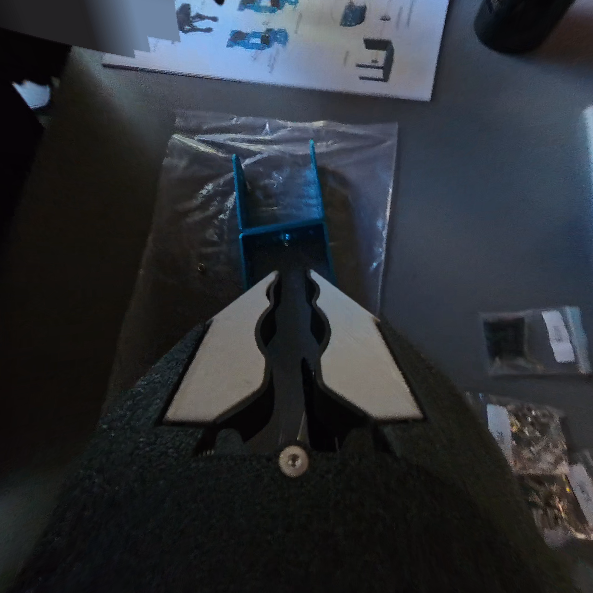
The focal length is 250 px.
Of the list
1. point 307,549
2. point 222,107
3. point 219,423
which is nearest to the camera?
point 307,549

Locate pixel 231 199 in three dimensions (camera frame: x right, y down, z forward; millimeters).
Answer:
(-50, -75, 196)

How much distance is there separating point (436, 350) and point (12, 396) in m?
0.295

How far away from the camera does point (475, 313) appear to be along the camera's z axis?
0.543ft

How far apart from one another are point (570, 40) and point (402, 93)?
0.431ft

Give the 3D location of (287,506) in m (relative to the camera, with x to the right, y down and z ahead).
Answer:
(-0.002, 0.037, 0.045)

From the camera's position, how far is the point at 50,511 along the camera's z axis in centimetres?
16.3

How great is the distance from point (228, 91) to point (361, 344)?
242 mm

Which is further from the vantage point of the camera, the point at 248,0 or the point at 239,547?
the point at 248,0

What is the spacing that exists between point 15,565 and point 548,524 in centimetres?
32.0

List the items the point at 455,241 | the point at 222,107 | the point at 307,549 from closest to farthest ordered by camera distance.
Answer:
the point at 307,549, the point at 455,241, the point at 222,107

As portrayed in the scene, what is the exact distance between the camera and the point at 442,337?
16.4cm

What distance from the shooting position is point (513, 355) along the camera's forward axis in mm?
158

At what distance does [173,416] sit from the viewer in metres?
0.063

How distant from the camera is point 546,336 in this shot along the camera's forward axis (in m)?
0.158

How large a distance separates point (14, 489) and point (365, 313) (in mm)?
256

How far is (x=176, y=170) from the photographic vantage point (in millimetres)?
205

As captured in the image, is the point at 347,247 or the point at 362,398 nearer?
the point at 362,398

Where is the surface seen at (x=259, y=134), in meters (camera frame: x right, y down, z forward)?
(-0.030, -0.130, 0.205)

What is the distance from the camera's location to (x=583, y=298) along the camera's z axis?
16.1cm

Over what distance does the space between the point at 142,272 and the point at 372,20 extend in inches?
10.96

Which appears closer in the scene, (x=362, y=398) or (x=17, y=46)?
(x=362, y=398)

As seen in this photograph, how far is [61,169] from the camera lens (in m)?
0.215
